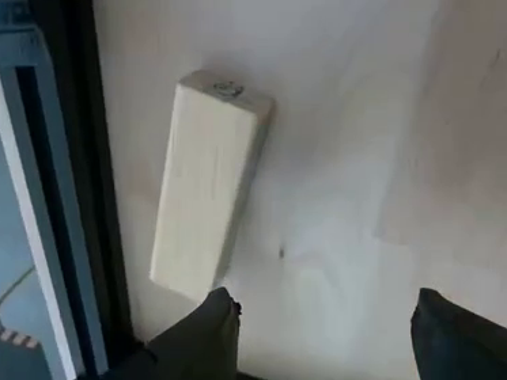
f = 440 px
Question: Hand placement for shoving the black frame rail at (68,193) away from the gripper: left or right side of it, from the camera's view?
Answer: Right.

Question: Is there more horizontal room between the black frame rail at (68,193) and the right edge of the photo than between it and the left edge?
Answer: Yes.

